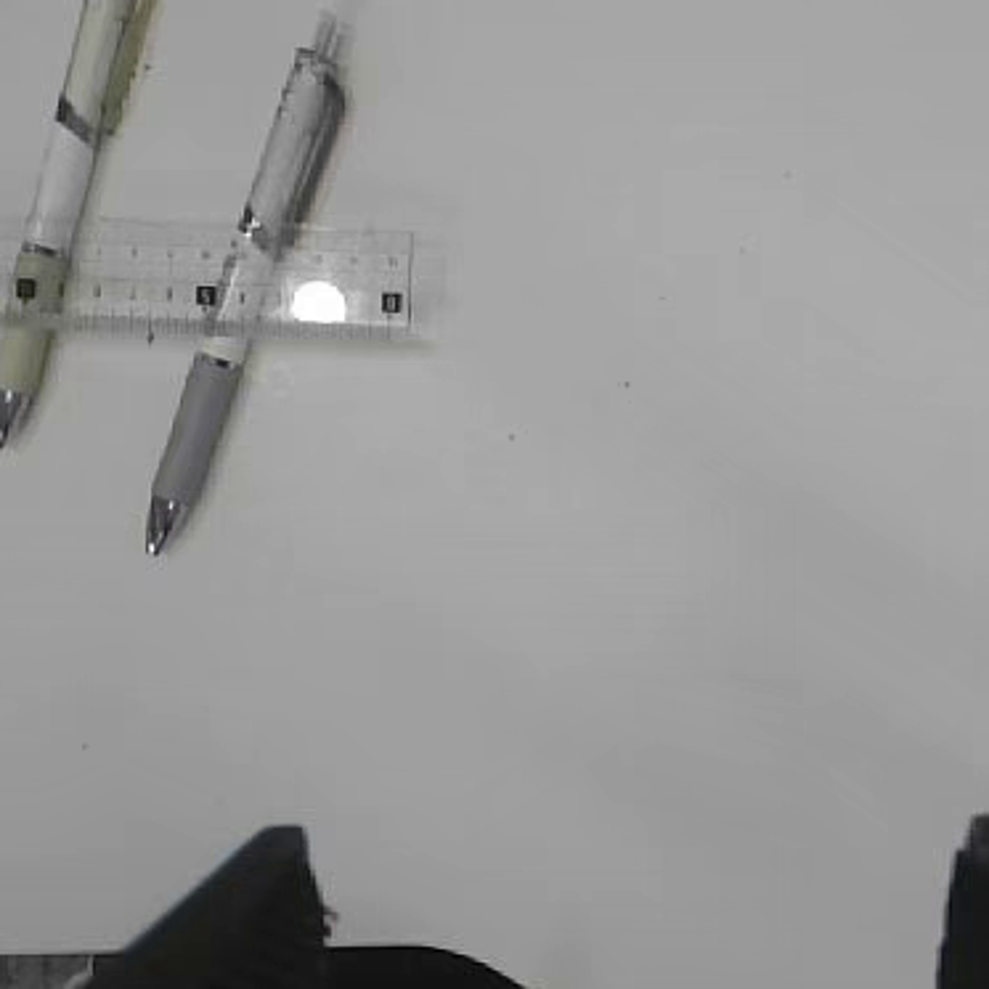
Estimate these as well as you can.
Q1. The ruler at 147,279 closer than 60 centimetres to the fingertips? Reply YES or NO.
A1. YES

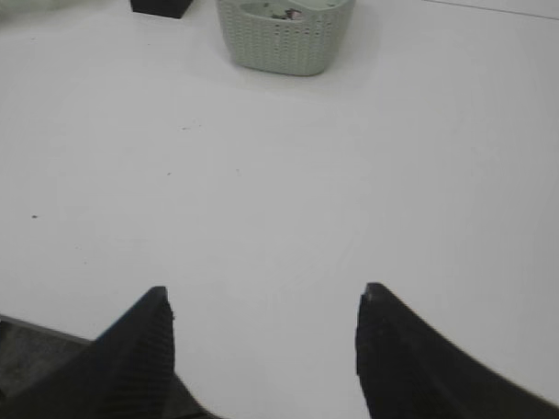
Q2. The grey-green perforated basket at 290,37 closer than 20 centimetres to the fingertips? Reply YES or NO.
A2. NO

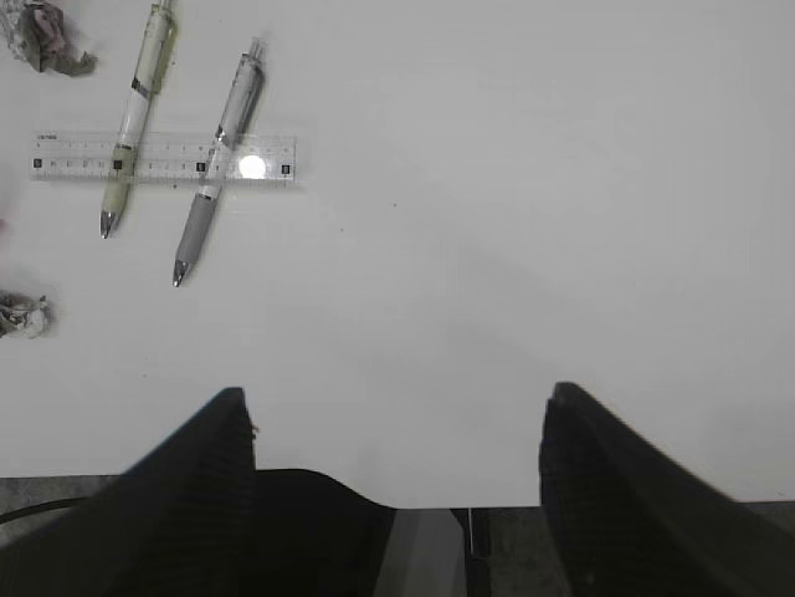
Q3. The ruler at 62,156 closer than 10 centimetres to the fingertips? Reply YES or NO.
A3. NO

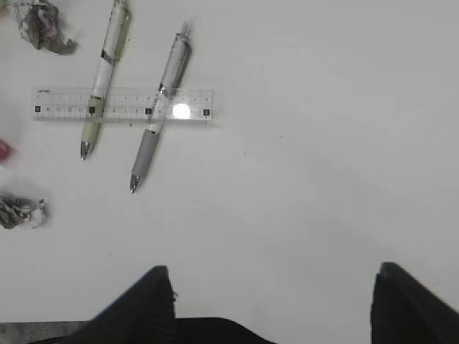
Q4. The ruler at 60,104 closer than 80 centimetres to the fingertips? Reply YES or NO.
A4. YES

